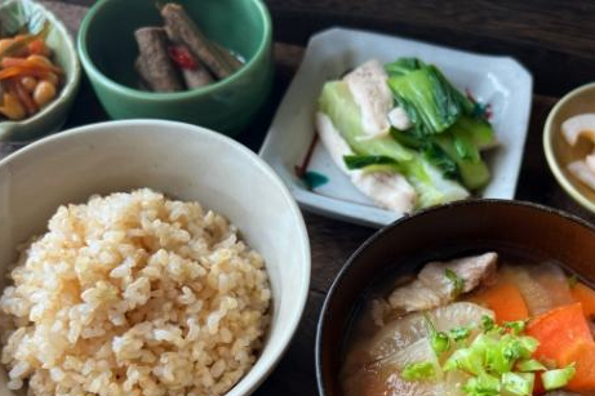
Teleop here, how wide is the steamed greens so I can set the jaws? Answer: 7.3 cm wide.
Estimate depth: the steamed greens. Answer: Roughly 36.3 cm.
